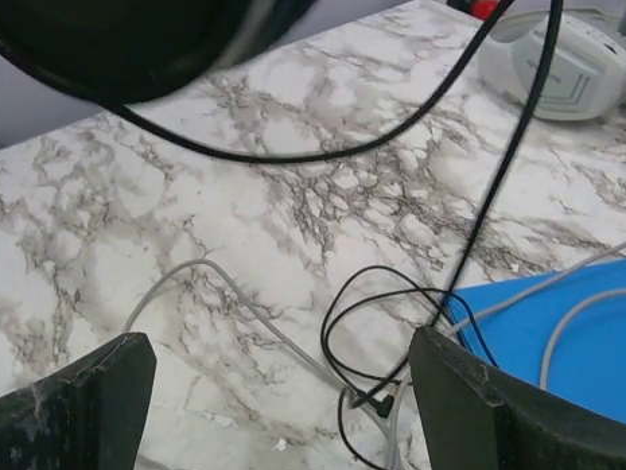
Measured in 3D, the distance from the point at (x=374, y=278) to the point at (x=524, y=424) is 33.4 centimeters.
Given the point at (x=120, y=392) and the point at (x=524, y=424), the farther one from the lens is the point at (x=120, y=392).
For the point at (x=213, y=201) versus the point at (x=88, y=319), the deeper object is the point at (x=213, y=201).
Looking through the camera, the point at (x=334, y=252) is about 43.5 centimeters away.
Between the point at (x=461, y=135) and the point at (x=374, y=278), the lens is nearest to the point at (x=374, y=278).
